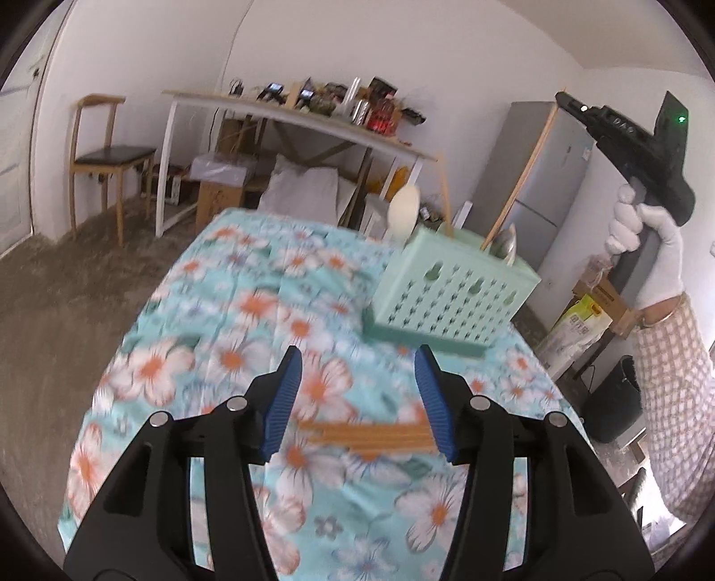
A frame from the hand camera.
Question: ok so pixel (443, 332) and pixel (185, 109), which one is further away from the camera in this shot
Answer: Pixel (185, 109) is the more distant one.

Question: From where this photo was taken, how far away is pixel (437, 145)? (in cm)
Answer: Pixel (437, 145) sits about 203.8 centimeters away.

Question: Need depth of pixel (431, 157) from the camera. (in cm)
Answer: About 93.3 centimeters.

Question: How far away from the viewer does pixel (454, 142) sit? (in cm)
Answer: Its depth is about 202.4 centimeters.

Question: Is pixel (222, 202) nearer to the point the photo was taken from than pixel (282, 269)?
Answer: No.

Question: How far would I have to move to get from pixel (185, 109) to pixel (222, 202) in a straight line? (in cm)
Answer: I'd say 111.1 centimeters.

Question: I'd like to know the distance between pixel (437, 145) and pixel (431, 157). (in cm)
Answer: approx 136.0 centimeters

